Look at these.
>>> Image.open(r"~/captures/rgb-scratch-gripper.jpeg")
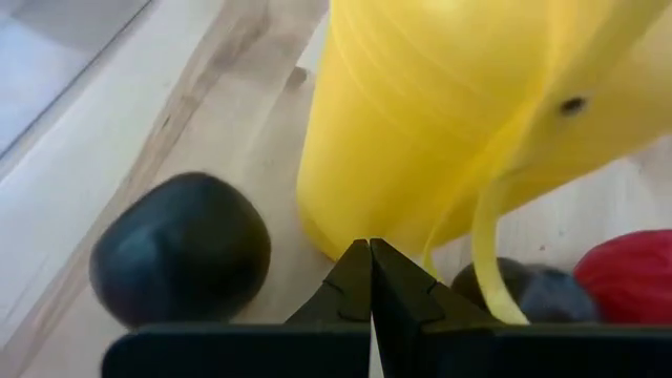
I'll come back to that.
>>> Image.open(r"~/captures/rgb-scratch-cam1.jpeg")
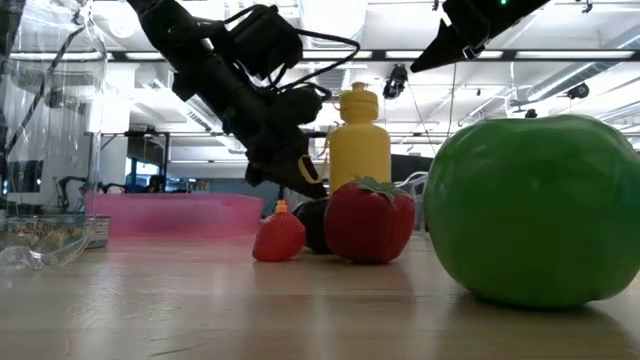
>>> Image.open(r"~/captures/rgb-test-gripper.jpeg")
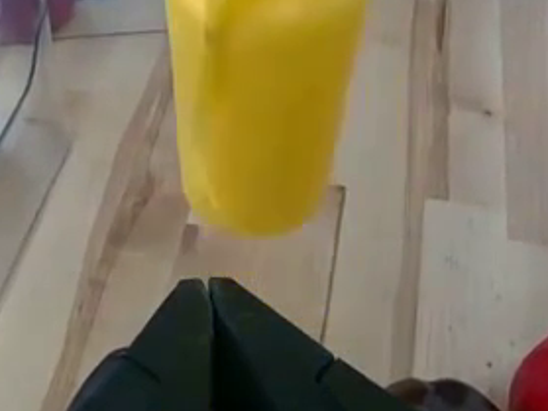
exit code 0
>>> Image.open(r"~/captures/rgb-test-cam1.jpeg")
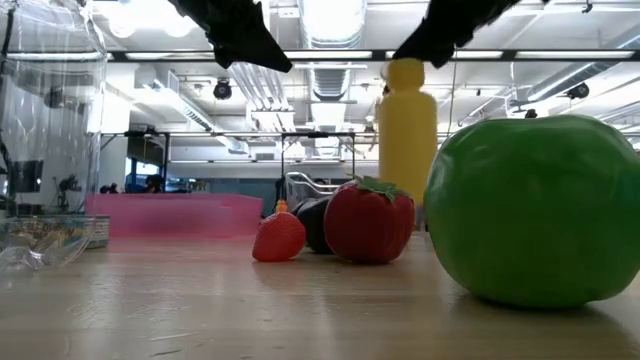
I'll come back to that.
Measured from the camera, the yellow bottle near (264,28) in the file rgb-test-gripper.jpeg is 7.7 inches away.
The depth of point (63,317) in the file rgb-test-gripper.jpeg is 13.2 inches.
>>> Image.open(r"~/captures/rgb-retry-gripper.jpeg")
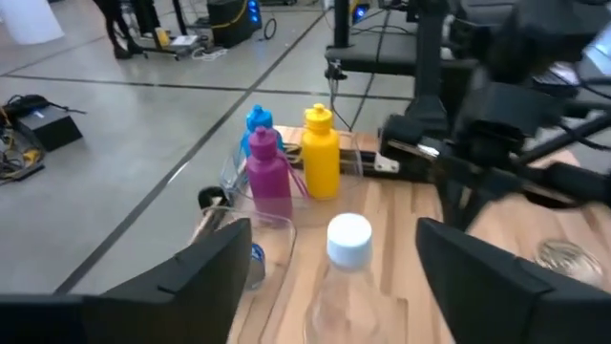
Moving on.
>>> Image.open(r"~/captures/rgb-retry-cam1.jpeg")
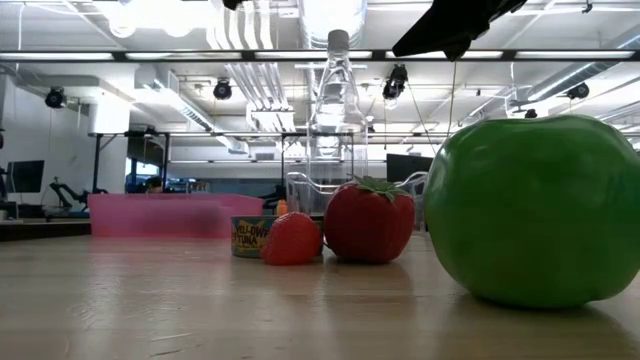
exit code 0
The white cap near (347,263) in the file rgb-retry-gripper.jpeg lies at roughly 8.1 inches from the camera.
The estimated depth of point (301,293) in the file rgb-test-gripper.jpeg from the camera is 13.8 inches.
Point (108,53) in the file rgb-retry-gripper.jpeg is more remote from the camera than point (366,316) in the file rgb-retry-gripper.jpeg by 163.3 inches.
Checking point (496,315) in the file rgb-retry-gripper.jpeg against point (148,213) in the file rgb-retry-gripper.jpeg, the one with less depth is point (496,315) in the file rgb-retry-gripper.jpeg.
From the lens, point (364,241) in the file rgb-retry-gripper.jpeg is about 7.9 inches away.
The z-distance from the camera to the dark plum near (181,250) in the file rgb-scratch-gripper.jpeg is 3.9 inches.
